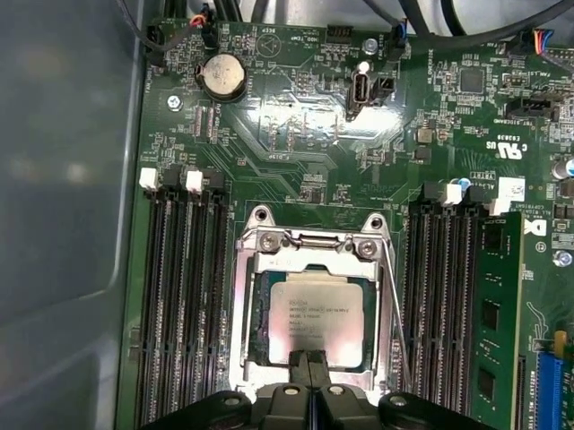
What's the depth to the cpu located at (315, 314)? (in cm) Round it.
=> 16 cm
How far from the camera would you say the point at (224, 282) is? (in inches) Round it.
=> 7 in
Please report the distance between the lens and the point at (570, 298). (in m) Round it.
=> 0.17 m
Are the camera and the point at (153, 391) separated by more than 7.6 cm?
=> Yes
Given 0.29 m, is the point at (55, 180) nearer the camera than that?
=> Yes
